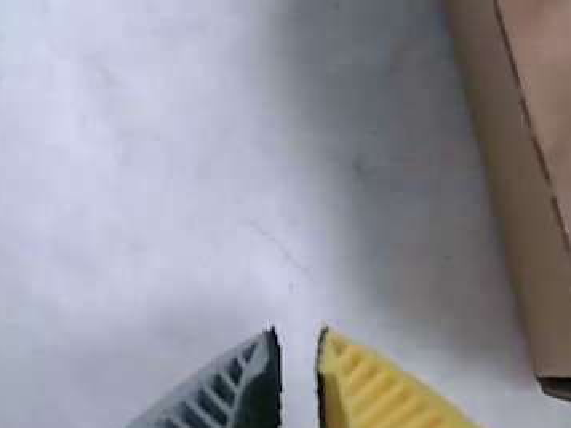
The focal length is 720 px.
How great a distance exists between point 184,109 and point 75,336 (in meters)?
0.06

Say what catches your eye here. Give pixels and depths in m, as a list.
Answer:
- box wall (503, 154): 0.142 m

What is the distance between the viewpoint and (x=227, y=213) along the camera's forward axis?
16.8 centimetres

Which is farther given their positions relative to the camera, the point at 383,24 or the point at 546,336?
the point at 383,24

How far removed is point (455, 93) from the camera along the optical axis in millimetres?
169

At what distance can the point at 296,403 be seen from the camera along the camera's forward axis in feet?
0.51

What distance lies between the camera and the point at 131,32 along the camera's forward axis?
7.10 inches

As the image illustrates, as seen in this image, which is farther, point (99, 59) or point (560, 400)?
point (99, 59)

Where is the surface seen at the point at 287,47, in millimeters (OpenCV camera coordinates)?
(0, -40, 175)

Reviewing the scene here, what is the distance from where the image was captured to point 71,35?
182mm

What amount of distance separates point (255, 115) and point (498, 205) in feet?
0.20

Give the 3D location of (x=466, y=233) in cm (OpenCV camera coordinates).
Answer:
(4.1, 0.5, 16.2)

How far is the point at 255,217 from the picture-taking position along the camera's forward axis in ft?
0.55

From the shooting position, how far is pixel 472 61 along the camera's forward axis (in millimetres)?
153

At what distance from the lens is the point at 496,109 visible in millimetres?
140

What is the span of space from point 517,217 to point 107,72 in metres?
0.10

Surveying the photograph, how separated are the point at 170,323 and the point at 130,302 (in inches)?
0.41
